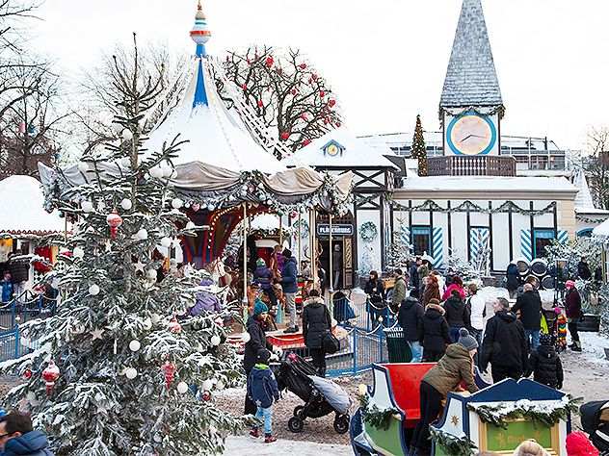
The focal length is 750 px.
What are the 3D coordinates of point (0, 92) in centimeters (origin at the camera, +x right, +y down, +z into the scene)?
(-1085, -483, 2694)

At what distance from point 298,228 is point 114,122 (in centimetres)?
2253

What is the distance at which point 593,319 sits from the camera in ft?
62.0

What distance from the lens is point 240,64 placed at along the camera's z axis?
38.1 m

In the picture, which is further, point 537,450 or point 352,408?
point 352,408

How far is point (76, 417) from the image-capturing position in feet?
21.8

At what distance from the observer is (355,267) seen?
30812 mm

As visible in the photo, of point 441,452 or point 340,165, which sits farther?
point 340,165

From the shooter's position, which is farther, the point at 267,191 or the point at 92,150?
the point at 267,191

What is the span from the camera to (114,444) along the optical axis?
22.4 ft

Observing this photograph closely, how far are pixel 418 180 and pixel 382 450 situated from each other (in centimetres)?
2611

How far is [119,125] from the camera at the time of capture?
741 cm

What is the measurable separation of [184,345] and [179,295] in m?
0.57

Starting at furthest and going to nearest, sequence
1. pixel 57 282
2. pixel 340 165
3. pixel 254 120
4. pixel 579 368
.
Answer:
pixel 340 165 > pixel 254 120 > pixel 579 368 > pixel 57 282

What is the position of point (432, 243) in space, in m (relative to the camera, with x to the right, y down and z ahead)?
(5.48, 0.68, 32.41)

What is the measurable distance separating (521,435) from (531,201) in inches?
1019

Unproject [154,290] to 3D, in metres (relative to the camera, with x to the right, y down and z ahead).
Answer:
(-1.44, 0.60, 7.24)

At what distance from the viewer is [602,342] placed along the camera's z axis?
1708cm

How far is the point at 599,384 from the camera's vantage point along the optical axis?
42.6 ft

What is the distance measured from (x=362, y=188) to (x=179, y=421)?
80.2 ft

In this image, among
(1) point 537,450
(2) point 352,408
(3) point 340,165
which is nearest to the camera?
(1) point 537,450

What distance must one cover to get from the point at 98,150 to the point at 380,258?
21.7m

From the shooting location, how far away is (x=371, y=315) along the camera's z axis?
19.5m
